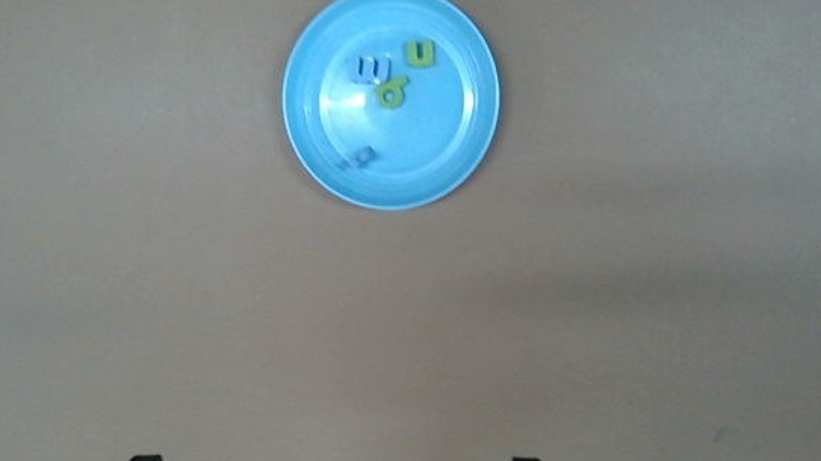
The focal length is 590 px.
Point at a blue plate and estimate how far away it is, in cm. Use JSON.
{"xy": [390, 92], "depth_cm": 55.0}
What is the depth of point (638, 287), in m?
0.58
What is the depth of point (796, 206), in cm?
55.4
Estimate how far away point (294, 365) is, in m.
0.63
